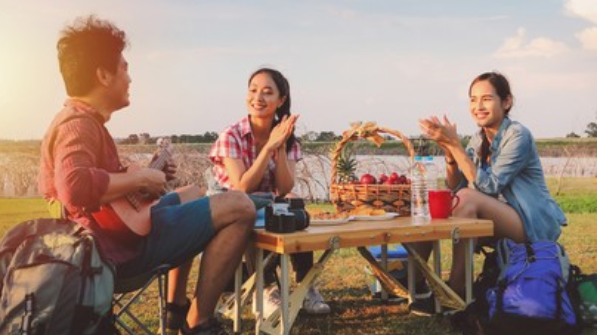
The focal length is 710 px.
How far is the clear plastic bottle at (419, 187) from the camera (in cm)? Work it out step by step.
Edges: (416, 159), (420, 223)
Actual span: about 36.8 cm
Span in the image = sqrt((420 - 416)^2 + (223 - 159)^2) = 64 px
Depth = focal length * actual span / span in the image = 710 * 36.8 / 64 = 408.2 cm
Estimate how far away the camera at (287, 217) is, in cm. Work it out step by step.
Edges: (264, 216), (310, 216)
Actual span: about 21.5 cm
Span in the image = 310 - 264 = 46 px
Depth = focal length * actual span / span in the image = 710 * 21.5 / 46 = 331.8 cm
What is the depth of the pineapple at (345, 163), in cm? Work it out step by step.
Edges: (347, 144), (347, 182)
Actual span: about 23.6 cm
Span in the image = 182 - 144 = 38 px
Depth = focal length * actual span / span in the image = 710 * 23.6 / 38 = 440.9 cm
